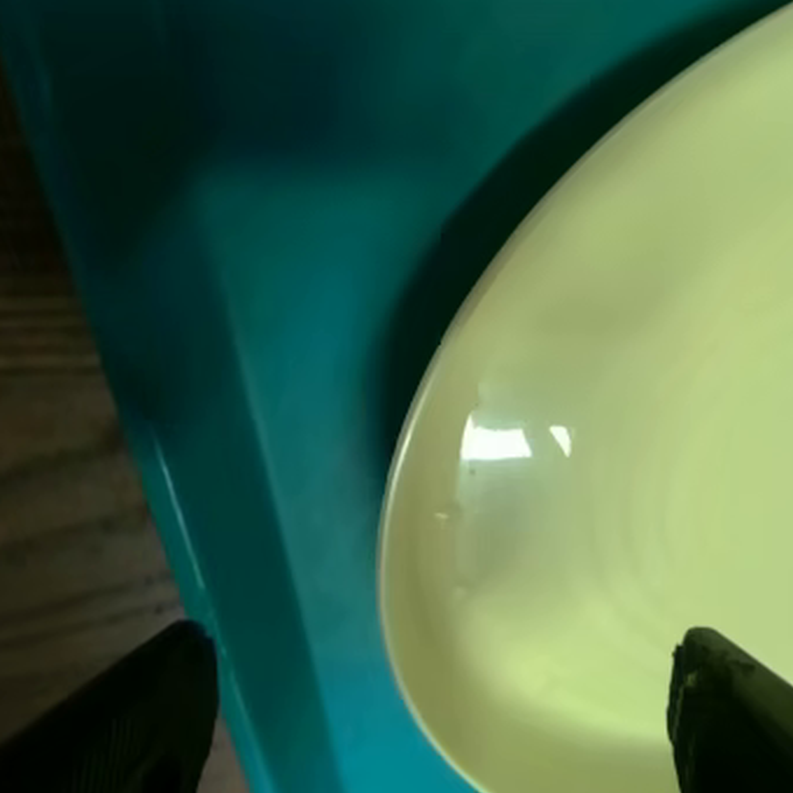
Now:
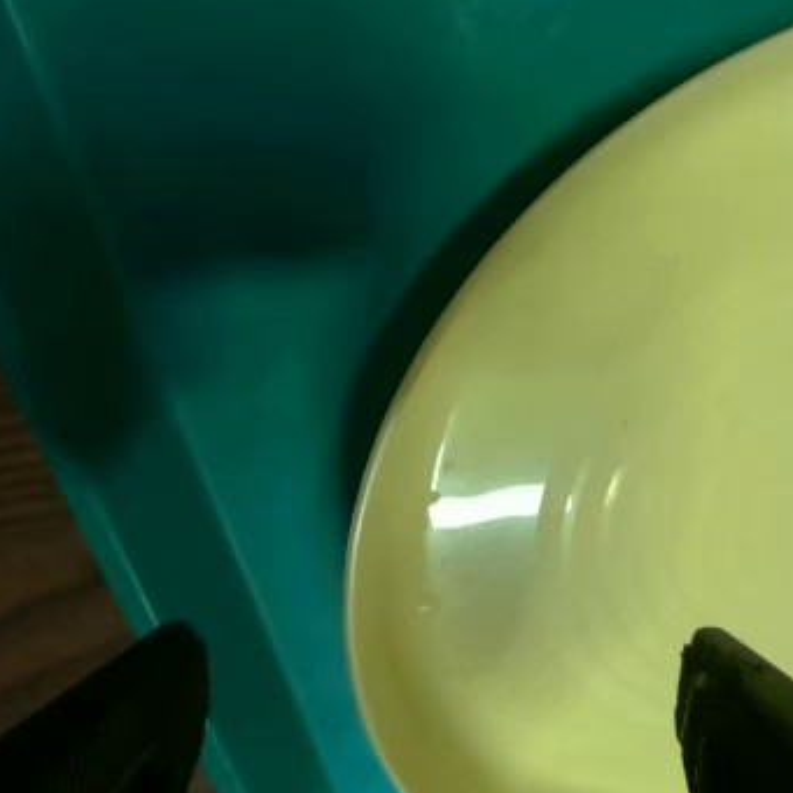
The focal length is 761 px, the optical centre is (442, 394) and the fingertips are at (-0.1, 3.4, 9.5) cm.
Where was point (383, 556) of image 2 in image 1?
[418, 477]
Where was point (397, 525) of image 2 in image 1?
[434, 455]
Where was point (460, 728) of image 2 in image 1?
[460, 639]
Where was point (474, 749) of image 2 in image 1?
[470, 661]
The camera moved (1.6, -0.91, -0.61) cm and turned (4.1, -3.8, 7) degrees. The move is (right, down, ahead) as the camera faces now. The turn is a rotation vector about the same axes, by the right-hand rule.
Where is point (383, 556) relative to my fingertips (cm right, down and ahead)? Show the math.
Same point in image 1: (418, 477)
Lens distortion: small
Corrected for the turn = (418, 477) rotated by (-4.1, 3.8, -7) degrees = (482, 532)
Disparity in x = 482 - 383 = 99 px
Pixels from centre = 482 - 442 = 40 px
Depth = (focal length · move right - pixels from centre · move ahead) / disparity = (761 · 1.6 - 40 · (-0.61)) / 99 = (1217.6 - (-24.4)) / 99 = 1242 / 99 = 12.5 cm
Right of the camera = (x - centre x) · depth / focal length = (383 - 442) · 12.5 / 761 = -1.0 cm
Down from the camera = (y - centre y) · depth / focal length = (556 - 394) · 12.5 / 761 = 2.7 cm
From the fingertips = (right, down, depth) - fingertips = (-1.0, 2.7, 12.5) - (-0.1, 3.4, 9.5) = (-0.9, -0.7, 3.0) cm
Is that point where the fingertips would close? no
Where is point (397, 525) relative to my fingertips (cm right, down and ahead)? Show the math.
Same point in image 1: (434, 455)
Lens distortion: small
Corrected for the turn = (434, 455) rotated by (-4.1, 3.8, -7) degrees = (495, 508)
Disparity in x = 495 - 397 = 98 px
Pixels from centre = 495 - 442 = 53 px
Depth = (focal length · move right - pixels from centre · move ahead) / disparity = (761 · 1.6 - 53 · (-0.61)) / 98 = (1217.6 - (-32.33)) / 98 = 1249.93 / 98 = 12.8 cm
Right of the camera = (x - centre x) · depth / focal length = (397 - 442) · 12.8 / 761 = -0.8 cm
Down from the camera = (y - centre y) · depth / focal length = (525 - 394) · 12.8 / 761 = 2.2 cm
From the fingertips = (right, down, depth) - fingertips = (-0.8, 2.2, 12.8) - (-0.1, 3.4, 9.5) = (-0.7, -1.2, 3.3) cm
Is that point where the fingertips would close? no
